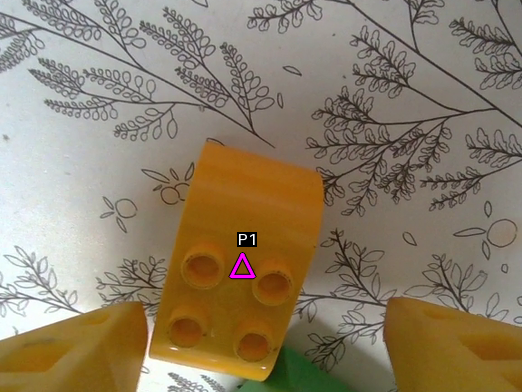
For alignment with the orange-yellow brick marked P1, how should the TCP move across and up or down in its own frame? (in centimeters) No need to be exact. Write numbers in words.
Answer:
one centimetre to the left / two centimetres up
